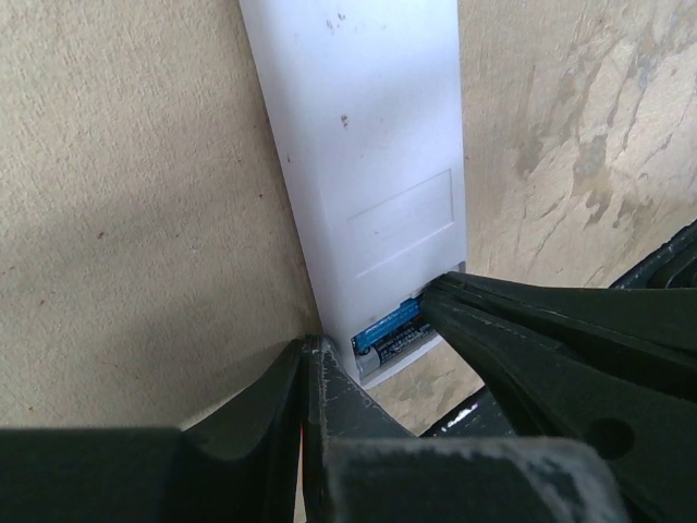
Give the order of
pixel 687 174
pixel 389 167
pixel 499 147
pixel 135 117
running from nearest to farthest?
pixel 135 117 < pixel 389 167 < pixel 499 147 < pixel 687 174

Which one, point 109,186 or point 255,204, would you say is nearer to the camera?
point 109,186

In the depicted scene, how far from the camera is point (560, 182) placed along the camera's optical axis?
20.3 cm

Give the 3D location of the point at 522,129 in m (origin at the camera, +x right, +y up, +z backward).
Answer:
(0.065, 0.049, -0.176)

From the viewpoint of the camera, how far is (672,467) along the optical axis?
0.068 metres

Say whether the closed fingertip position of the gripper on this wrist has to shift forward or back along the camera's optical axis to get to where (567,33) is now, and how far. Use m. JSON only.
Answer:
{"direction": "forward", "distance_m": 0.025}

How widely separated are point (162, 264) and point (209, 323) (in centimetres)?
2.2

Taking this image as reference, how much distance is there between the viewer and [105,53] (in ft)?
0.307

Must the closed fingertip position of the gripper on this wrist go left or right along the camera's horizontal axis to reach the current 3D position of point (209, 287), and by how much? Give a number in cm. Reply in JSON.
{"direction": "left", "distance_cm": 2.5}

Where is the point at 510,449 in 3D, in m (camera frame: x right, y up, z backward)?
(0.012, -0.014, -0.035)

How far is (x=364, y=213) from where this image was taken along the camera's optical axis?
0.124 m

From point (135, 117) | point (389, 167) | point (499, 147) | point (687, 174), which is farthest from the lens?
point (687, 174)

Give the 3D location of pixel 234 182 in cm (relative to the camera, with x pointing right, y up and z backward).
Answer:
(-2.9, 2.0, -11.9)

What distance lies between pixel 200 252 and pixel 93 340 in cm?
3.3

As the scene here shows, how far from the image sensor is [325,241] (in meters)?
0.122

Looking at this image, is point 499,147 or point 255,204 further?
point 499,147

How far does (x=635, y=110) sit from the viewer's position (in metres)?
0.218

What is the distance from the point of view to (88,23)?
0.296ft

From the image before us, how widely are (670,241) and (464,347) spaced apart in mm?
237

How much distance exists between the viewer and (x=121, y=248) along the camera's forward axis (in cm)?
10.8

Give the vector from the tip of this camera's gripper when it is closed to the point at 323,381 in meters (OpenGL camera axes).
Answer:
(0.007, -0.001, 0.045)

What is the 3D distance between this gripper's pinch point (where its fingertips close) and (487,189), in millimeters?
88

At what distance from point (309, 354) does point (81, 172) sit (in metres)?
0.070

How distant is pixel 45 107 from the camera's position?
0.297 feet

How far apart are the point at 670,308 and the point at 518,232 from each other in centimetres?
10.9

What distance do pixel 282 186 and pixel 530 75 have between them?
10.4 centimetres
